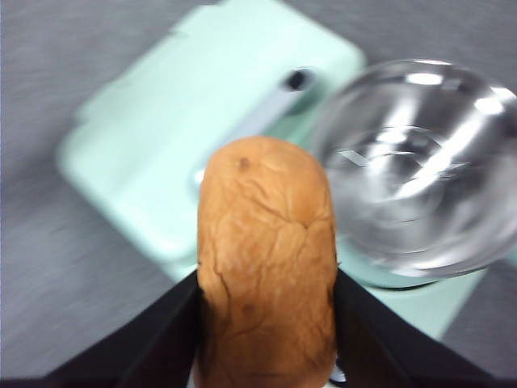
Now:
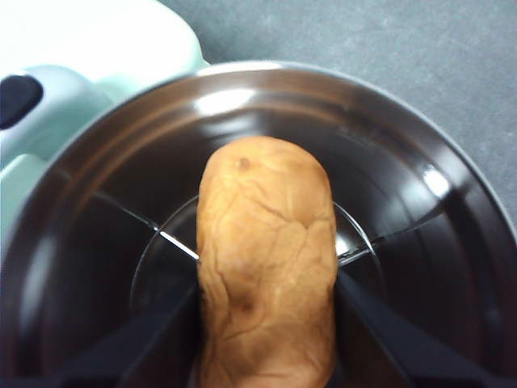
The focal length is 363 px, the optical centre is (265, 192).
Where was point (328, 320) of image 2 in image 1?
on the gripper
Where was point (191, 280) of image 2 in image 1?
on the gripper
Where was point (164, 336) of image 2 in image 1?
on the gripper
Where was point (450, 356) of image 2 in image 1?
on the gripper
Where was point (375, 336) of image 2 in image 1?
on the gripper
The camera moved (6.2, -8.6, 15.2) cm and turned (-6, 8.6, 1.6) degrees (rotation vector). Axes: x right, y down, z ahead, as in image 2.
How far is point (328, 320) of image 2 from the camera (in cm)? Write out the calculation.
In image 1: it moves with the camera, so can't triangulate
Depth by eye: about 9.8 cm
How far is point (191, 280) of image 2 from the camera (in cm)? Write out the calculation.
In image 1: it moves with the camera, so can't triangulate
Depth by eye: about 11.0 cm
